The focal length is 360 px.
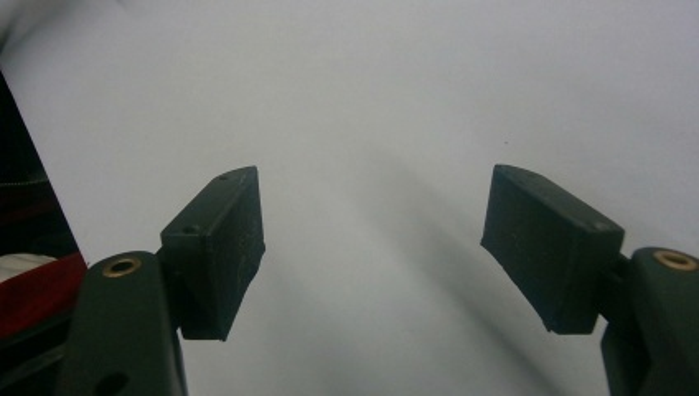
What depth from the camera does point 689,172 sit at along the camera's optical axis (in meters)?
0.126

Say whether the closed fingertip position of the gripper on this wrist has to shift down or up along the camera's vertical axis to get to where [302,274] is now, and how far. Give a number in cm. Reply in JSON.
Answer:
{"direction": "down", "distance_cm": 2.7}

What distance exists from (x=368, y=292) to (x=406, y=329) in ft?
0.066

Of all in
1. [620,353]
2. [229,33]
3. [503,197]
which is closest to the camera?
[620,353]

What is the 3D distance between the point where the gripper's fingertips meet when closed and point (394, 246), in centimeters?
3.9

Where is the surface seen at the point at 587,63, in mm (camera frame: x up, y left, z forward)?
(58, -104, 155)

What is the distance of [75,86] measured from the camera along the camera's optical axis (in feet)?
0.909

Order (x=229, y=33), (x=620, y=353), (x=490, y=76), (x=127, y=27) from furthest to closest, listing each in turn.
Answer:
(x=127, y=27)
(x=229, y=33)
(x=490, y=76)
(x=620, y=353)

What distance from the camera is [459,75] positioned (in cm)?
17.2

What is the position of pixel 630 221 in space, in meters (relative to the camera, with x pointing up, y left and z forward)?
(-0.009, -0.099, 0.125)

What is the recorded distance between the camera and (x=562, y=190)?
8.5cm

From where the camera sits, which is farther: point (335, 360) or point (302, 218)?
point (302, 218)

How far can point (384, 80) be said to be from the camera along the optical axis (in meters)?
0.184

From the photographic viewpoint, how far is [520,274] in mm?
89

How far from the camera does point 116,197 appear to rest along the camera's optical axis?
0.699 feet

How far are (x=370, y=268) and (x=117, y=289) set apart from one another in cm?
9.8

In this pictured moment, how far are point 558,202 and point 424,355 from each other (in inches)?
3.01

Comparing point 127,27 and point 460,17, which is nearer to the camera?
point 460,17

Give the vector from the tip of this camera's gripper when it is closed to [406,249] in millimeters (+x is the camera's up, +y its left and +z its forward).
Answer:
(-15, -15, 34)

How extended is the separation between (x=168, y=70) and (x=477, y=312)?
24.5cm

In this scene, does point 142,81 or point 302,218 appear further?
point 142,81

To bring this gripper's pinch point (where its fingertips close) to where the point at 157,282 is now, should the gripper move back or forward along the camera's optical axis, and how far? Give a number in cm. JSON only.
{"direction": "back", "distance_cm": 4.5}

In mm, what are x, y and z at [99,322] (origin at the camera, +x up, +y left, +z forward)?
(-20, 41, 58)

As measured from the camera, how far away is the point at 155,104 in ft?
0.774

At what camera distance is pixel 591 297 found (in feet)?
0.241

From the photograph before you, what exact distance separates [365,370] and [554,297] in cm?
7.9

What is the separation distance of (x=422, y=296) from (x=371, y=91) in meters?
0.105
